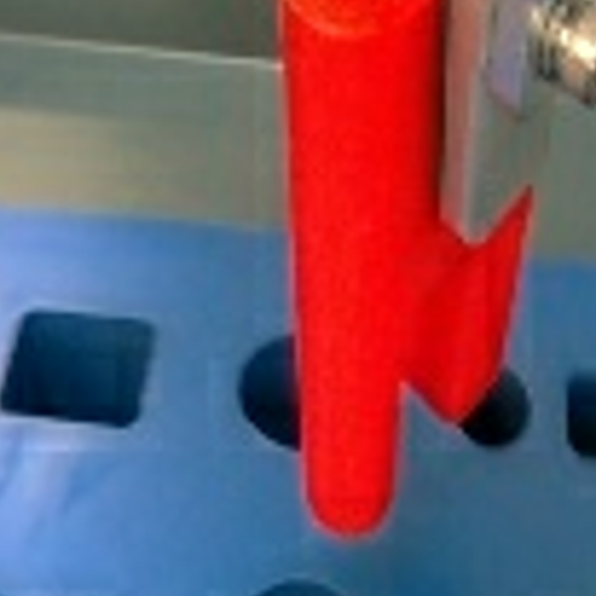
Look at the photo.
Seen from the camera, the spot at (37, 390) lies at a depth of 29.5 centimetres.
The segment joining the spot at (245, 101) and the spot at (37, 390) has a length of 14.7 centimetres.
Of the spot at (14, 396) and the spot at (26, 89), the one in front from the camera's view is the spot at (14, 396).
